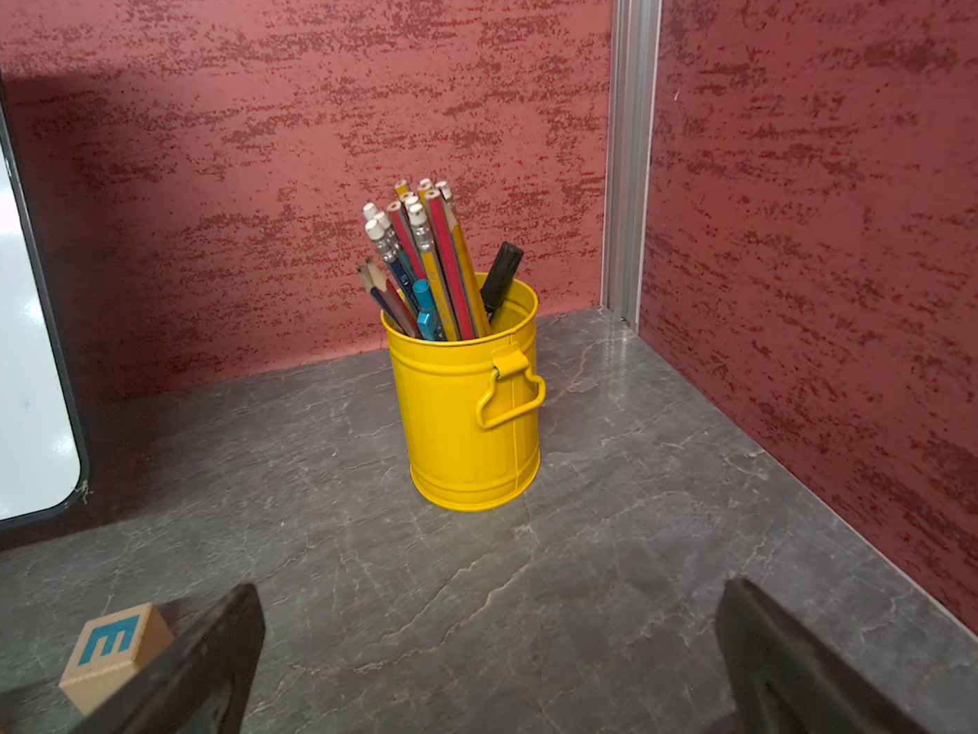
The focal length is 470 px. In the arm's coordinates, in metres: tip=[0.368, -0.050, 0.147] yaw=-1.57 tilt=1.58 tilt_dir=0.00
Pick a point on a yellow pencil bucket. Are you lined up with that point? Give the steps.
Yellow pencil bucket: pixel (468, 407)
Where the gripper would land if lowered vertically: below the picture
Error right in the picture ≈ -0.017 m
Error up in the picture ≈ 0.154 m
Picture right, in the arm's axes = (cos(yaw), sin(yaw)) = (cos(-1.57), sin(-1.57)) = (0.001, -1.000)
Picture up, in the arm's axes = (-sin(yaw), cos(yaw)) = (1.000, 0.001)
Move = error right · picture right + error up · picture up = -0.017 · (0.001, -1.000) + 0.154 · (1.000, 0.001) = (0.154, 0.017) m
Target = tip + move = (0.368, -0.050) + (0.154, 0.017) = (0.522, -0.033) m
Distance to move = √(0.154² + 0.017²) = 0.155 m
Lined up (within 0.02 m)? 0.155 ≥ 0.02, so no
